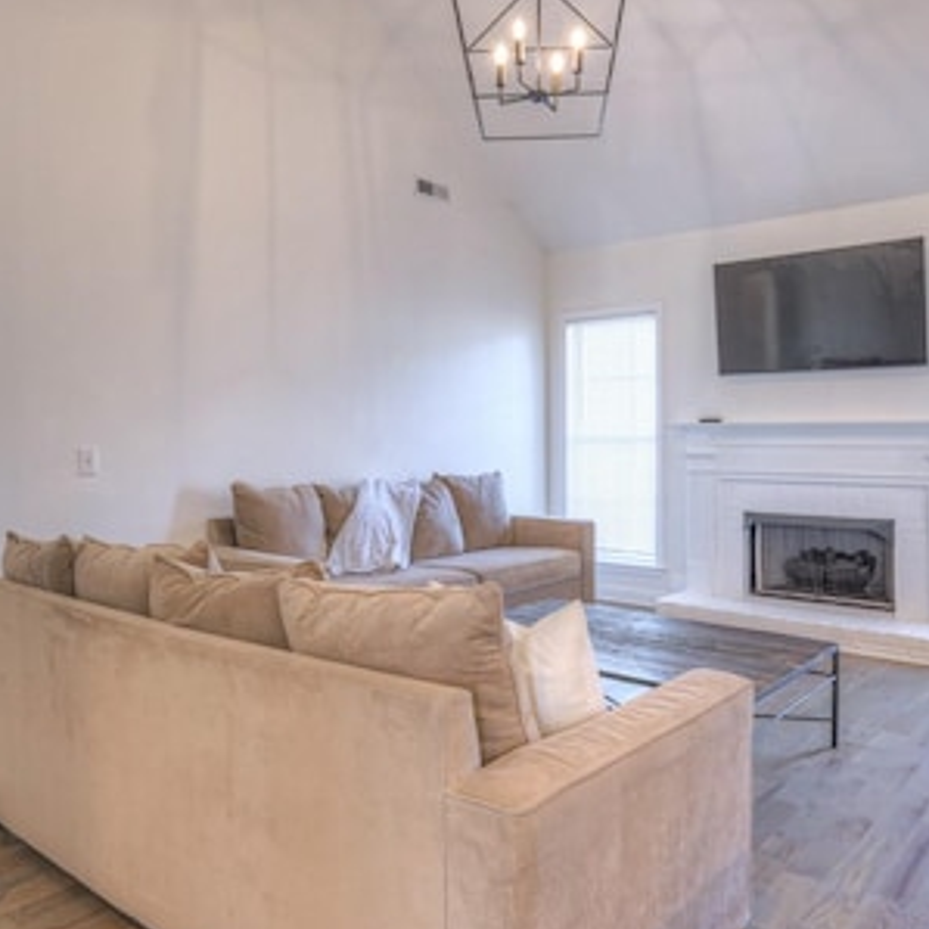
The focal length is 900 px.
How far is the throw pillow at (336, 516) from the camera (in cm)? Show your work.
Opposite edges: (328, 484), (328, 544)
Physical size ≈ 32.7 cm
Size in pixels = 544 − 484 = 60 px
Distance from the camera = focal length × physical size ÷ size in pixels = 900 × 32.7 ÷ 60 = 490.5 cm
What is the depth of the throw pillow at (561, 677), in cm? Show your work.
Opposite edges: (547, 613), (573, 726)
Physical size ≈ 23.8 cm
Size in pixels = √((573 − 547)² + (726 − 613)²) = 116 px
Distance from the camera = focal length × physical size ÷ size in pixels = 900 × 23.8 ÷ 116 = 184.7 cm
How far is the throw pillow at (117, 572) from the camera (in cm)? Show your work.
Opposite edges: (73, 569), (149, 582)
Physical size ≈ 20.8 cm
Size in pixels = √((149 − 73)² + (582 − 569)²) = 77 px
Distance from the camera = focal length × physical size ÷ size in pixels = 900 × 20.8 ÷ 77 = 243.1 cm
